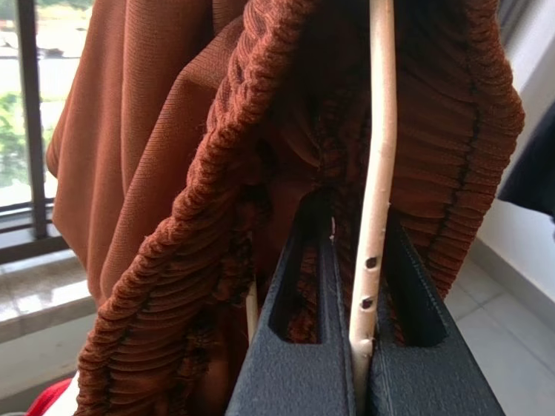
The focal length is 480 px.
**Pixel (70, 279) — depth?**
80.2 cm.

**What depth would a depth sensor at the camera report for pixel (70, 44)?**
69.6 cm.

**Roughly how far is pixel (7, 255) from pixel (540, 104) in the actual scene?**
119.5 cm.

